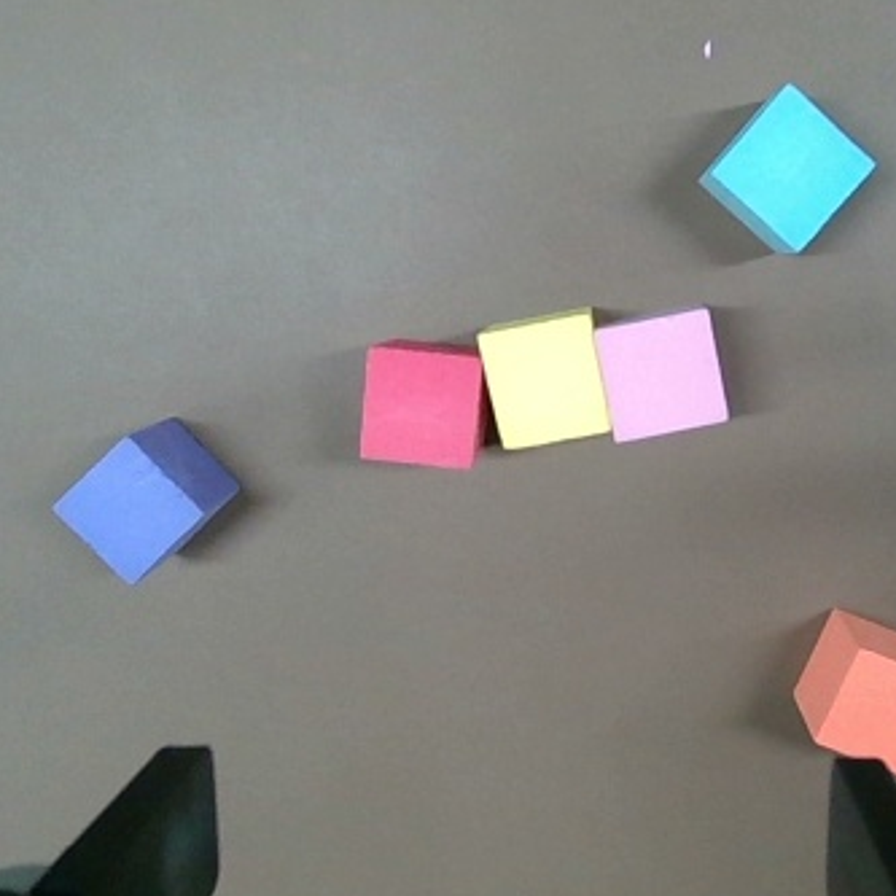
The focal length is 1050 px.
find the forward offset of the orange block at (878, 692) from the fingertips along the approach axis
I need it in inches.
15.5 in

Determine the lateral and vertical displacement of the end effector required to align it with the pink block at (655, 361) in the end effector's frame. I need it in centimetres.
Right 4.3 cm and up 5.7 cm

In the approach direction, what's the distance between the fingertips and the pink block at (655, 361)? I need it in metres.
0.380 m

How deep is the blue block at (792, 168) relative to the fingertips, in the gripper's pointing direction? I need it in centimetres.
37.7 cm

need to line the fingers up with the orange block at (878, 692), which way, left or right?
Right

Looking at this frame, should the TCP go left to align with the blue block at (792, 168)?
No

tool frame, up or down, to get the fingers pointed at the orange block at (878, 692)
Down

